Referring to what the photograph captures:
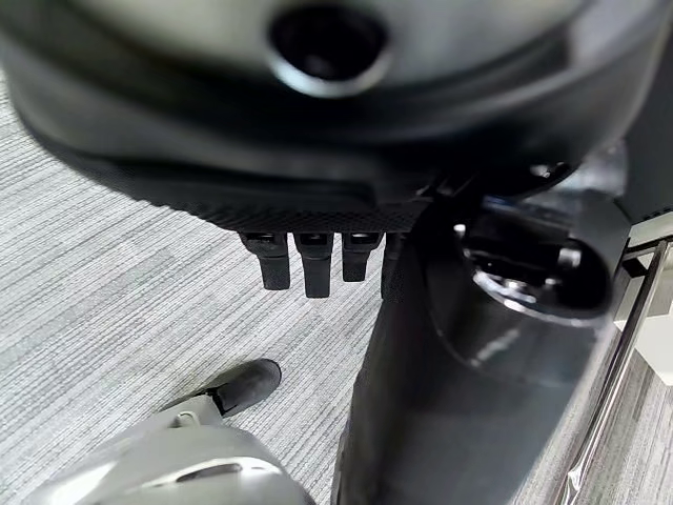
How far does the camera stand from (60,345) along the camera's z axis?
0.522 meters

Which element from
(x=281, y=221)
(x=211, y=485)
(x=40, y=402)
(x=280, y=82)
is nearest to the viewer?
(x=280, y=82)

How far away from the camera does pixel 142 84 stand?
0.156 ft

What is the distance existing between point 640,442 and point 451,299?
1.296 metres

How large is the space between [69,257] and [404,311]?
0.694m

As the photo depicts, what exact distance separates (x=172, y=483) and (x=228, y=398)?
0.335 m

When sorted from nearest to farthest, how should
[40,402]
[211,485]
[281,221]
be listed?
[281,221], [211,485], [40,402]

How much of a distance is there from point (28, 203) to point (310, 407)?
2.040 feet

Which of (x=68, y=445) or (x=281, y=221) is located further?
(x=68, y=445)

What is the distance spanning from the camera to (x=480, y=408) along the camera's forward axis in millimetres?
62

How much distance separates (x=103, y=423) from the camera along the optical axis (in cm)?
52.1

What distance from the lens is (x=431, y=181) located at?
6.4 cm

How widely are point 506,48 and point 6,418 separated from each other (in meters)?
0.752

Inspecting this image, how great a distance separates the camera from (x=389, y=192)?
0.065 meters

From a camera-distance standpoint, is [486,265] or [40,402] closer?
[486,265]

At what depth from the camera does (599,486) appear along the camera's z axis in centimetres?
81.8

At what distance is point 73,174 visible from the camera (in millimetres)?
580

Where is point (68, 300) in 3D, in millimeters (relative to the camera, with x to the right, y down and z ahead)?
(-478, 60, 539)

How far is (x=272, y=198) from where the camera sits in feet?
0.216

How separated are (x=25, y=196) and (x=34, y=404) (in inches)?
13.74

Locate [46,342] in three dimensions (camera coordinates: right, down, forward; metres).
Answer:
(-0.496, 0.126, 0.517)

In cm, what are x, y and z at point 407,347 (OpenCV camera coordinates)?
(1.2, 1.8, 6.9)

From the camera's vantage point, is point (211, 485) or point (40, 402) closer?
point (211, 485)
